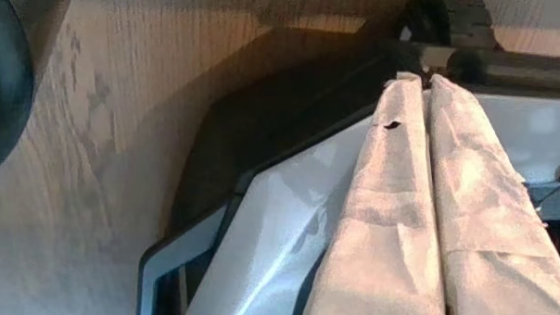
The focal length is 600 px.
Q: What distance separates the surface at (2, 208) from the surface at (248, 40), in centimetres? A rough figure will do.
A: 35 centimetres
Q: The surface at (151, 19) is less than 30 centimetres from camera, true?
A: no
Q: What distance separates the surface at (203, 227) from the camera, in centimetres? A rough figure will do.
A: 53 centimetres
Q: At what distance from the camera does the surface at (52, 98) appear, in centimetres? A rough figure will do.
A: 68 centimetres
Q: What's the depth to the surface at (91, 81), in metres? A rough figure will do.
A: 0.67 metres
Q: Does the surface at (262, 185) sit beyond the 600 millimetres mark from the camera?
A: no
